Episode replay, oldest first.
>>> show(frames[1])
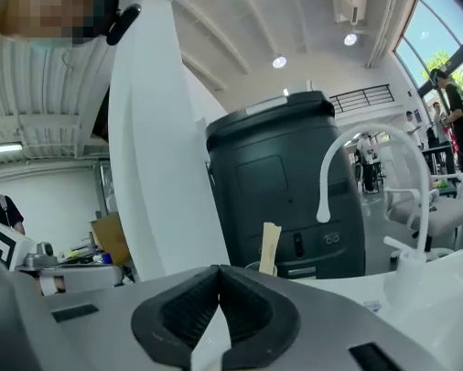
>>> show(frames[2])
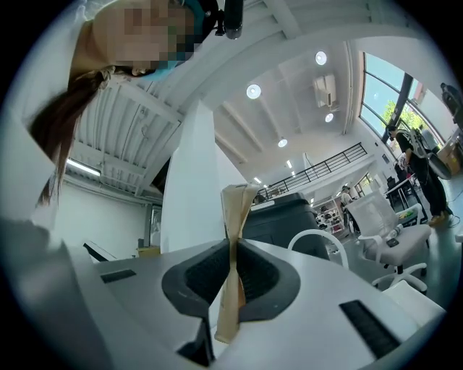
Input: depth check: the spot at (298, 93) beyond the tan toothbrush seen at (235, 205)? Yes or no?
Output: yes
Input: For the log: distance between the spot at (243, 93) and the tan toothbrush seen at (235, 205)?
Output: approx 478 centimeters
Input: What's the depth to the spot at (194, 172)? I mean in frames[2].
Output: 60 centimeters or so.
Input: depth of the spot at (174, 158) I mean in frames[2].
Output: Roughly 165 centimeters.
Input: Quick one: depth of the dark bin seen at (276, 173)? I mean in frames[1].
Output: Roughly 44 centimeters.
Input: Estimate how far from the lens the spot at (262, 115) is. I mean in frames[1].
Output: It's 41 centimeters away.
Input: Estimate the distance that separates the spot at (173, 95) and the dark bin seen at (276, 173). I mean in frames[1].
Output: Straight line: 43 centimeters.
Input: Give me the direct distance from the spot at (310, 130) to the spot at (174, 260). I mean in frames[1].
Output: Somewhere around 55 centimeters.
